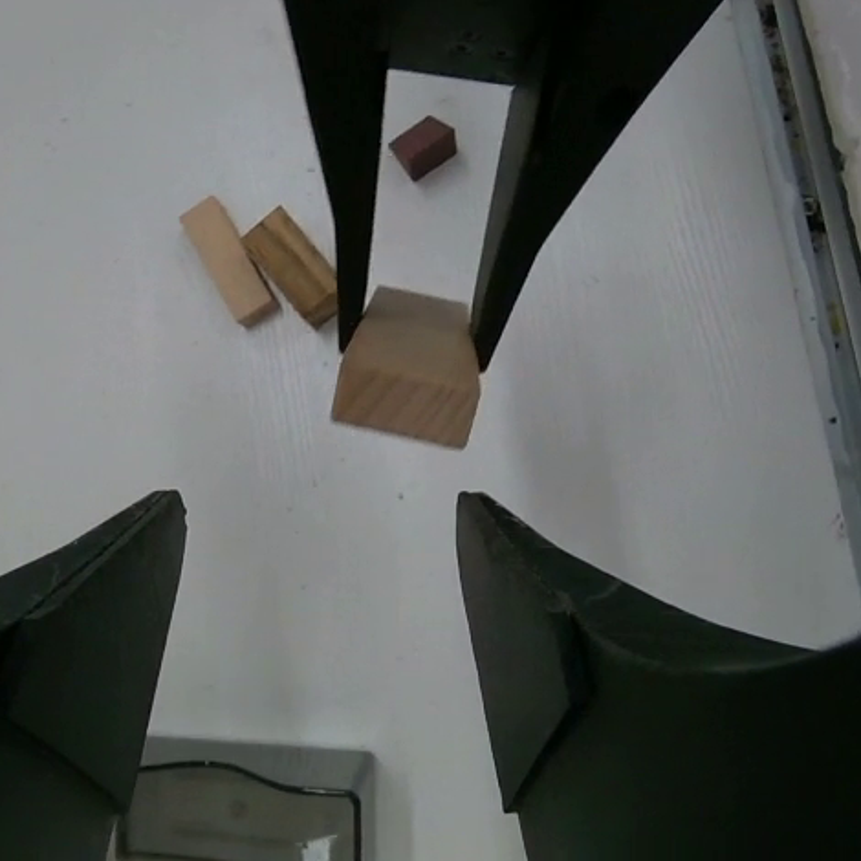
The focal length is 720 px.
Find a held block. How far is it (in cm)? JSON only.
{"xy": [405, 363], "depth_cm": 15.7}
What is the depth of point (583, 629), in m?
0.078
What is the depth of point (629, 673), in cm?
6.2
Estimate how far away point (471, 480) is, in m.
0.385
